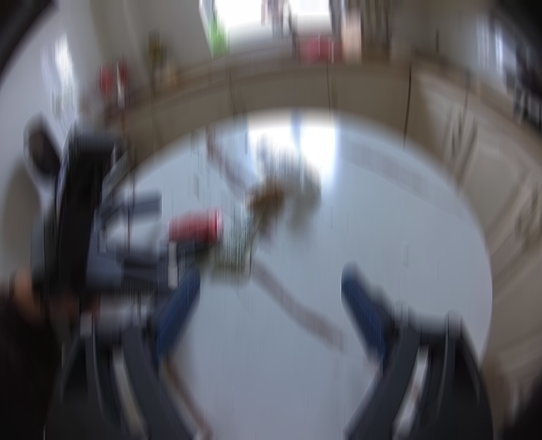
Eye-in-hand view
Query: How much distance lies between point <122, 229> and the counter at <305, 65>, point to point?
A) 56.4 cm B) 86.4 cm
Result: B
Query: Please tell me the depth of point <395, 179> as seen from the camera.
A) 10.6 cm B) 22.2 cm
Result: B
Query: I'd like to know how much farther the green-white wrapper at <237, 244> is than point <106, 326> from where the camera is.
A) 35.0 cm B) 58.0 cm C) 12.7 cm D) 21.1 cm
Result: C
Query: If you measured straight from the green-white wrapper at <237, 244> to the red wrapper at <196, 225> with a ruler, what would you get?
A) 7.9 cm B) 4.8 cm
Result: B
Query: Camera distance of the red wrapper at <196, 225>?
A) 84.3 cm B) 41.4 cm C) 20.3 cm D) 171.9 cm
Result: C
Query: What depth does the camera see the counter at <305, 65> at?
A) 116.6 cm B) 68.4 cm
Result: B
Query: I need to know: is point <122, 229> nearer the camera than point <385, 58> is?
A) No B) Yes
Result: B
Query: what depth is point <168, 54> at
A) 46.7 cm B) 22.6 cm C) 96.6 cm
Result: C
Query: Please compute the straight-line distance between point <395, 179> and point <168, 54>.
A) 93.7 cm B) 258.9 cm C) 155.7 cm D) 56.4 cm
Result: C
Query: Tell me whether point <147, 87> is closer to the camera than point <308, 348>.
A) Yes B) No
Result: B
